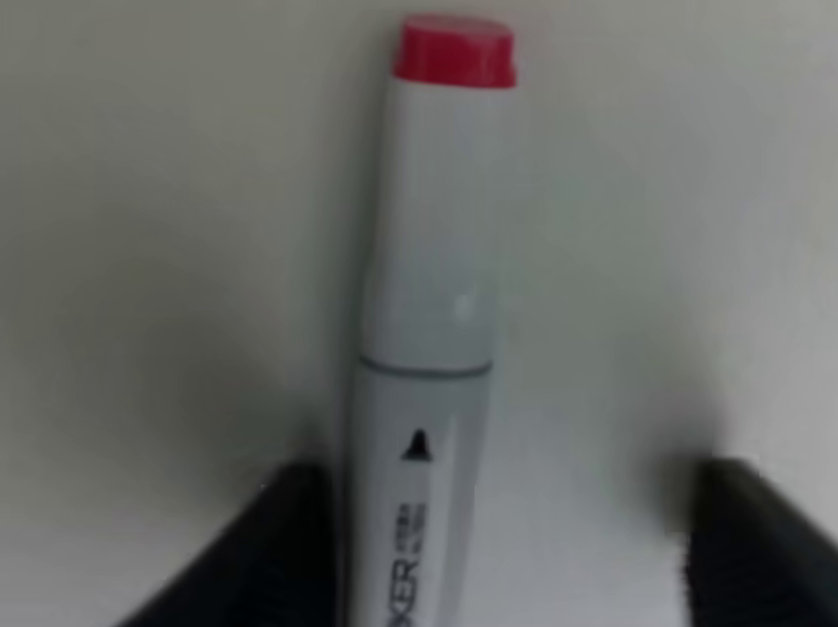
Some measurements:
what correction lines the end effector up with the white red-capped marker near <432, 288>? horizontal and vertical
Needs 0.9 centimetres to the left and 3.8 centimetres up to point at the white red-capped marker near <432, 288>.
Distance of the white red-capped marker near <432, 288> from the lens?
Maybe 9.5 centimetres.
